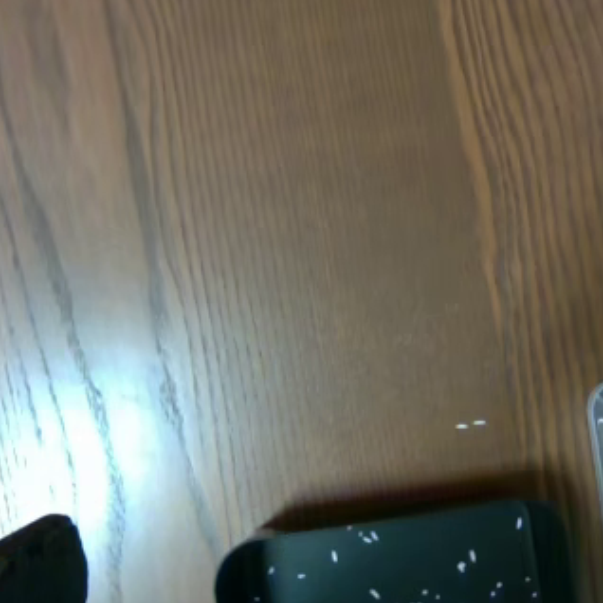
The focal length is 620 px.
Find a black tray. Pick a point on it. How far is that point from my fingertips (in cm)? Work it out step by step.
Where the fingertips would meet: at (365, 545), depth ≈ 9.5 cm
Black tray: at (402, 554), depth ≈ 36.2 cm
Forward = object depth - fingertip depth = 36.2 - 9.5 = 26.7 cm
Right of the fingertips ≈ 1.9 cm
Down from the fingertips ≈ 10.0 cm
Straight-line distance = √(forward² + right² + down²) = √(26.7² + 1.9² + 10.0²) = 28.6 cm
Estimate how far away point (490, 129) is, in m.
0.367
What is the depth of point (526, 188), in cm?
36.8
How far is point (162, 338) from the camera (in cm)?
35.8
